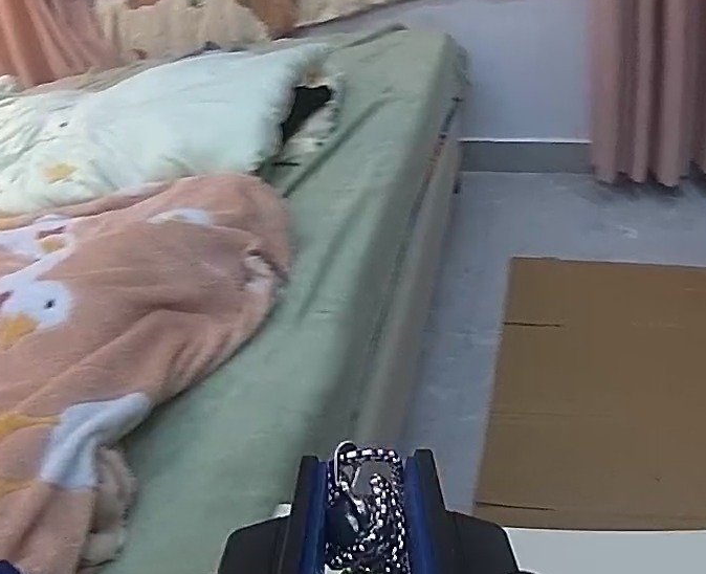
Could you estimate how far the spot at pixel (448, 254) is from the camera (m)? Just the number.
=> 1.55
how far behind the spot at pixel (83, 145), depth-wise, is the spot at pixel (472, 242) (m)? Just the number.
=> 0.60
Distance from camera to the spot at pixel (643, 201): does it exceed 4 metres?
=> no
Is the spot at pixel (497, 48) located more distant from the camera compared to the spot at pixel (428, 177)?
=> yes
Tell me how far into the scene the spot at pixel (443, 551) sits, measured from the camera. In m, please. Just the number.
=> 0.09
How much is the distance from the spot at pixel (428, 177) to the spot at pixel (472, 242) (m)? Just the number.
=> 0.41
